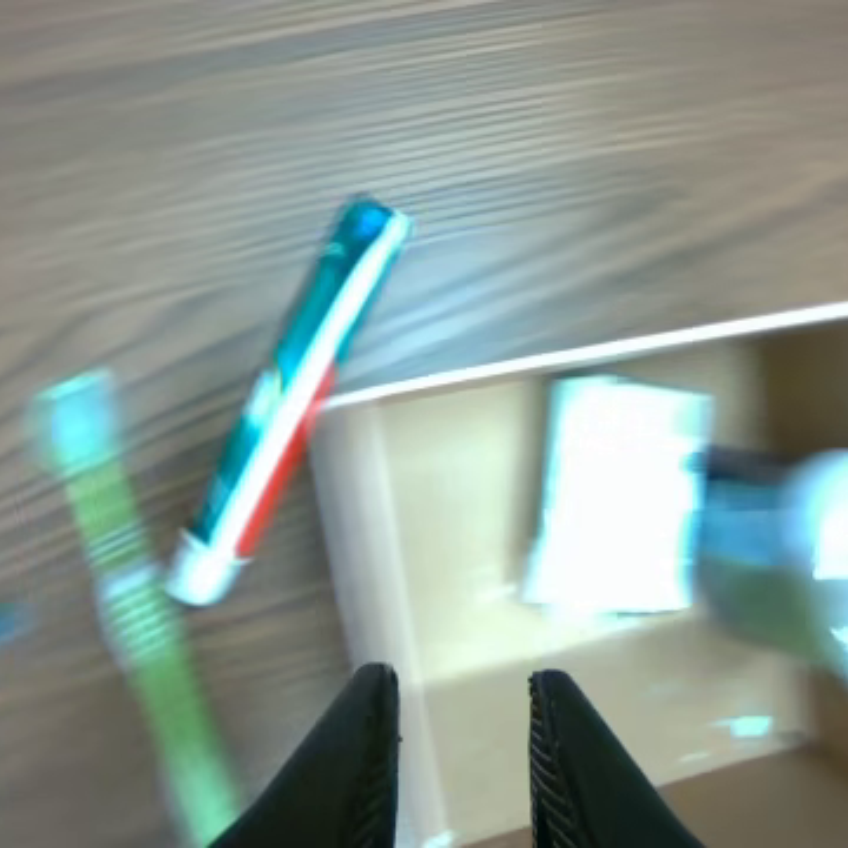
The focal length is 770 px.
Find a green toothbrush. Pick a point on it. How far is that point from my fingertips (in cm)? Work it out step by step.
Where the fingertips would meet: pixel (463, 696), depth: about 9.5 cm
Green toothbrush: pixel (76, 408), depth: about 28.1 cm
Ahead = object depth - fingertip depth = 28.1 - 9.5 = 18.6 cm
Right of the fingertips: about -14.4 cm
Down from the fingertips: about -4.0 cm
Straight-line distance = sqrt(ahead^2 + right^2 + down^2) = sqrt(18.6^2 + (-14.4)^2 + (-4.0)^2) = 23.9 cm
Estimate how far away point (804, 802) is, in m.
0.313
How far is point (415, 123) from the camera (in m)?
0.308
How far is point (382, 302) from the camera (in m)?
0.304
